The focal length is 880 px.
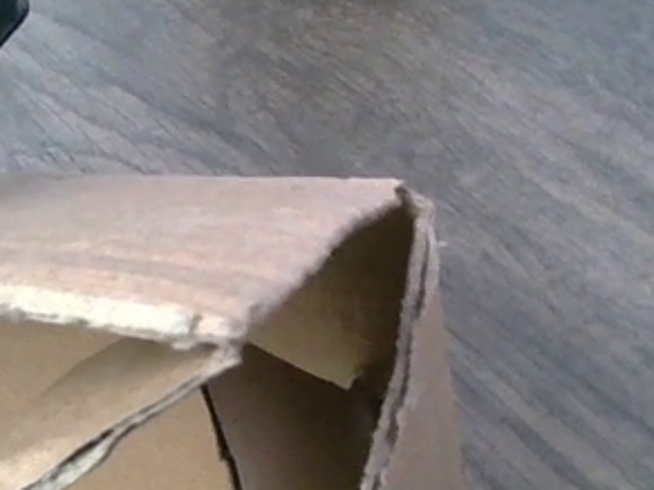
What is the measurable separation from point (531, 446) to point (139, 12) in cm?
25.1

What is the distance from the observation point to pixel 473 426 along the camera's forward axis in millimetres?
183

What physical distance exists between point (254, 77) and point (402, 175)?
0.080 m

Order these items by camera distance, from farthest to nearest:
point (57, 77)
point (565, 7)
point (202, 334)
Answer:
point (57, 77) → point (565, 7) → point (202, 334)

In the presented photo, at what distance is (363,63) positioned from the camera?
11.51 inches

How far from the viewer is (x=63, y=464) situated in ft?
0.224

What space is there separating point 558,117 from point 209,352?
8.24 inches

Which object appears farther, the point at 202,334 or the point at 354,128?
the point at 354,128

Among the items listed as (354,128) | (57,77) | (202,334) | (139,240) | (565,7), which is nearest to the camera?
(202,334)

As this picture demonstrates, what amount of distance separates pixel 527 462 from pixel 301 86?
0.158 m

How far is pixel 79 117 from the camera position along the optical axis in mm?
303

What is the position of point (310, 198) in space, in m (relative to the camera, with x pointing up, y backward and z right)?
(0.005, -0.094, -0.002)

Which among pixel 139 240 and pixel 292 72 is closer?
pixel 139 240

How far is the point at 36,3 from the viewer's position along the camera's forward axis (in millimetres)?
379

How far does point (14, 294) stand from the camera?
66 millimetres

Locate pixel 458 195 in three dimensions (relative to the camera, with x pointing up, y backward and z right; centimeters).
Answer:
(1.3, -23.6, 3.5)

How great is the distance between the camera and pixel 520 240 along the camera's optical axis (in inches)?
8.62

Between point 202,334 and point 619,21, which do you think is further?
point 619,21

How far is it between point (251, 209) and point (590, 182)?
0.528ft

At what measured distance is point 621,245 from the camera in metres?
0.212

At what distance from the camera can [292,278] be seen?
0.069 m

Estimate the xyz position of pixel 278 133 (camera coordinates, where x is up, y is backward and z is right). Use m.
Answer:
(0.035, -0.273, -0.015)
